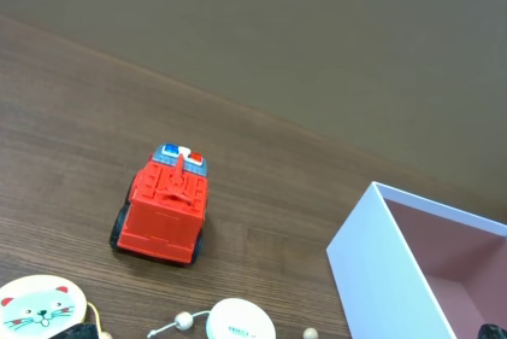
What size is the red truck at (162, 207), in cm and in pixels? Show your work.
Actual span ≈ 8.5 cm
Edges: (152, 255), (176, 145)
Span in the image = √((176 − 152)² + (255 − 145)²) = 113 px
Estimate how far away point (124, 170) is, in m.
0.363
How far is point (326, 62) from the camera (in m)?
0.569
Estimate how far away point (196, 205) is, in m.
0.259
